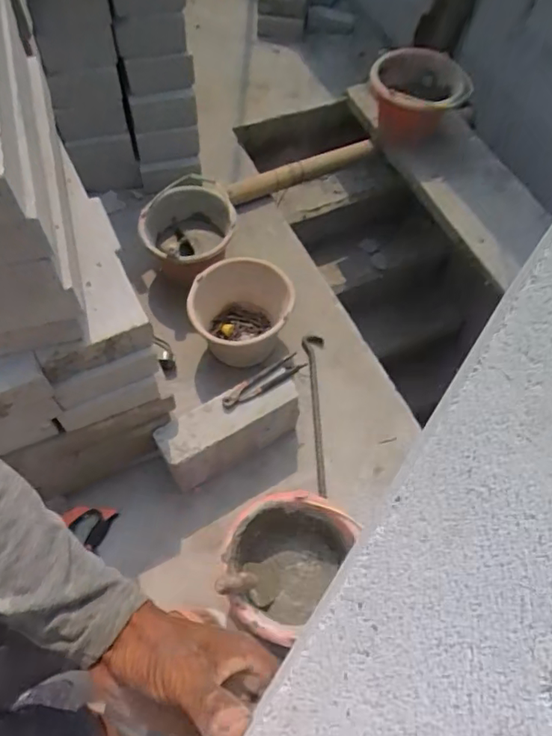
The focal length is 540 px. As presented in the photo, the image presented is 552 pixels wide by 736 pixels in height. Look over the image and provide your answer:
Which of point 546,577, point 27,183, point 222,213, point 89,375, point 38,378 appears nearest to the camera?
point 546,577

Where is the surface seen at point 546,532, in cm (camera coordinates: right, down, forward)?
(7.6, 4.6, 15.2)

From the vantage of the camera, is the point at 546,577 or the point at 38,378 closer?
the point at 546,577

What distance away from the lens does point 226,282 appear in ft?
5.03

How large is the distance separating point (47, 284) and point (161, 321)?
0.89m

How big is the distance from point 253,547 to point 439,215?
4.787ft

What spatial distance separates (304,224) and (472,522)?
2307 millimetres

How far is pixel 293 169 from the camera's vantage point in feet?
6.43

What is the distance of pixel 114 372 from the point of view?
1069 millimetres

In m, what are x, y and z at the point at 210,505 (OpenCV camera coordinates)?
(-0.163, 0.341, 1.341)

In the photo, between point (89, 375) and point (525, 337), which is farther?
point (89, 375)

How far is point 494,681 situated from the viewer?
150mm

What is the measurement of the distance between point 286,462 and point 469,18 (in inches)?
66.37

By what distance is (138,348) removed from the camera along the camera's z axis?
3.437 ft

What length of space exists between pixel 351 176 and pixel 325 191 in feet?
0.41

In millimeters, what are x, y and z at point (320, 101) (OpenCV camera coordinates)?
(178, -1069, 2164)

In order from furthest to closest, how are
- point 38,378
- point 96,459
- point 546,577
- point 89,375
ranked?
point 96,459 → point 89,375 → point 38,378 → point 546,577

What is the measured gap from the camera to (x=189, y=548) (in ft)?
4.19

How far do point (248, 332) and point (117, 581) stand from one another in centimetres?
128.4

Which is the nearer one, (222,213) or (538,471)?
(538,471)

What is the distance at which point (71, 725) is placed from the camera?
0.94 m

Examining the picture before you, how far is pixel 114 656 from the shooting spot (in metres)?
0.33

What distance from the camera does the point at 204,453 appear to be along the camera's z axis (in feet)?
4.07
